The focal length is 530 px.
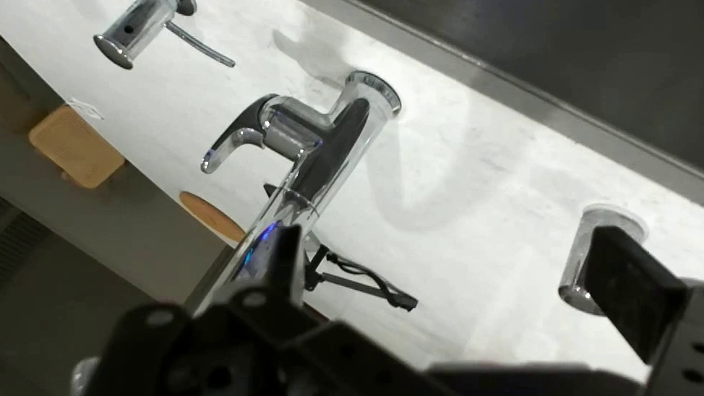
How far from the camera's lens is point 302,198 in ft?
1.221

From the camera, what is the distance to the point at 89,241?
17.694 feet

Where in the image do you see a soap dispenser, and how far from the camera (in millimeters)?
(142, 24), 436 millimeters

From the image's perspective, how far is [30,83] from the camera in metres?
4.433

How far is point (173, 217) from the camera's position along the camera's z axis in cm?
541.3

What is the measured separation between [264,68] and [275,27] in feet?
0.242

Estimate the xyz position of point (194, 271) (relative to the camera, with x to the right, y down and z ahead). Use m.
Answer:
(-1.596, 0.741, 5.359)

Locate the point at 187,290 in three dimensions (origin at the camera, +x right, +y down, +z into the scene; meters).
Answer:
(-1.646, 0.930, 5.313)

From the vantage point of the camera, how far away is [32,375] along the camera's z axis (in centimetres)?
675.0

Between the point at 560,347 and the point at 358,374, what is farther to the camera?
the point at 560,347

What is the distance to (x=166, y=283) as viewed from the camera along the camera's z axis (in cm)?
532.5

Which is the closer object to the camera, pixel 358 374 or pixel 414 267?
pixel 358 374

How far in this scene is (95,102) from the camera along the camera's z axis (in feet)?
3.132

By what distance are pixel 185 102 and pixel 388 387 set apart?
678mm

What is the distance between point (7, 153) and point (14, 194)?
43.8cm

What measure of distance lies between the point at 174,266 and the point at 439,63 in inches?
211.44

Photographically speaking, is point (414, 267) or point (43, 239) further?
point (43, 239)

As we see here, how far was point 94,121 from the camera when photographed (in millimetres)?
1097
